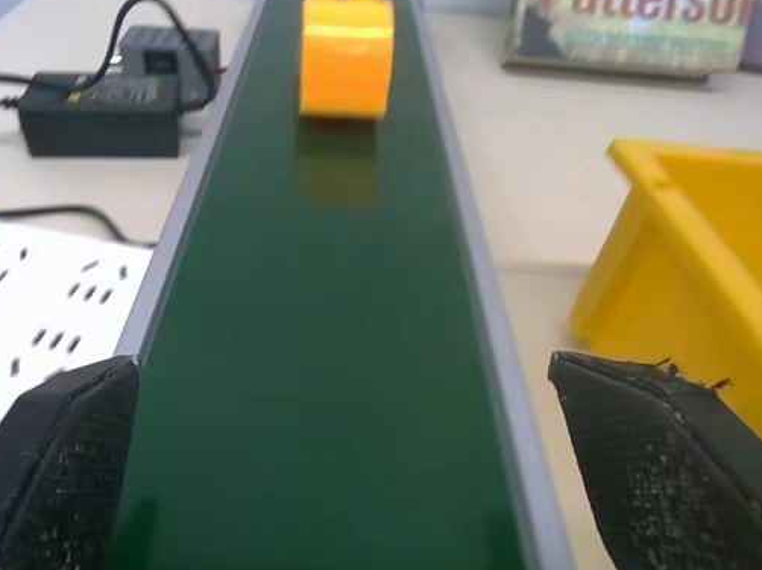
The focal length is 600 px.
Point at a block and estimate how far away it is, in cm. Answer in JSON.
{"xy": [348, 50], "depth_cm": 22.4}
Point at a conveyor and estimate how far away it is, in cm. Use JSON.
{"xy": [339, 408], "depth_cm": 13.9}
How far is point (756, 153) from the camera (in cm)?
21.4
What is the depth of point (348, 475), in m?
0.125
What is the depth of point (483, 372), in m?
0.149
